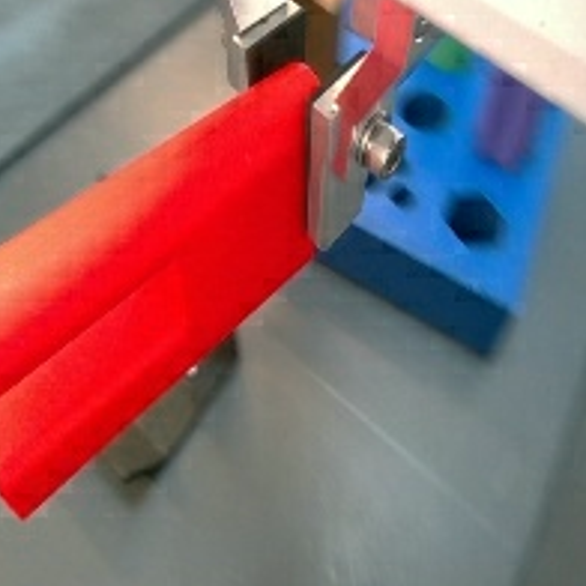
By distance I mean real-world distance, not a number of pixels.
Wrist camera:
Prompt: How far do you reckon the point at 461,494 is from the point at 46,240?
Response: 28.5 centimetres

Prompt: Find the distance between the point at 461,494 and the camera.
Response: 30.6 centimetres

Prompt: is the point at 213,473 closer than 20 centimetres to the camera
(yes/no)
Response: no

